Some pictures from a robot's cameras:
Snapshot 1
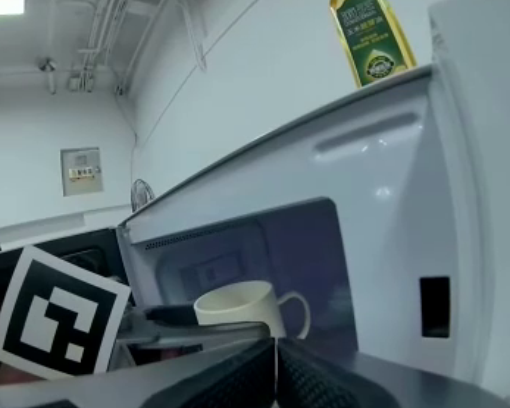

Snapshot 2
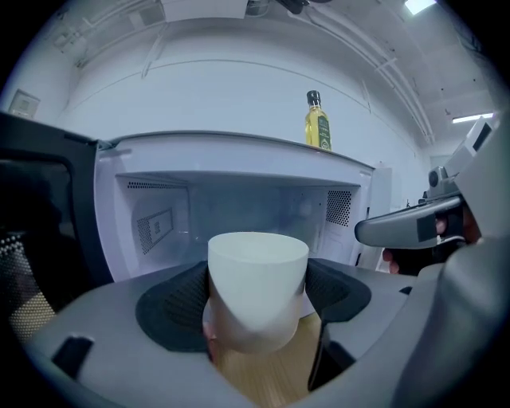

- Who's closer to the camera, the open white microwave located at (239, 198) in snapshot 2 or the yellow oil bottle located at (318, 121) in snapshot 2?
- The yellow oil bottle is the nearer one.
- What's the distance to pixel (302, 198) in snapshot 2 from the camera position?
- 26.6 cm or so.
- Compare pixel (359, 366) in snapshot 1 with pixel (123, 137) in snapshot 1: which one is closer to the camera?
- Pixel (359, 366) in snapshot 1 is the nearer one.
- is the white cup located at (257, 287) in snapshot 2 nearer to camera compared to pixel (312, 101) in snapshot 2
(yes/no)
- Yes.
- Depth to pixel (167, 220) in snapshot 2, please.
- It's roughly 23.0 cm from the lens.
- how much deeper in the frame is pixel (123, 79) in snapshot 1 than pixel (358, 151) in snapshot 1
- 246.6 cm behind.
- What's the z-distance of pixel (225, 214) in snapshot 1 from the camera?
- Roughly 12.1 cm.
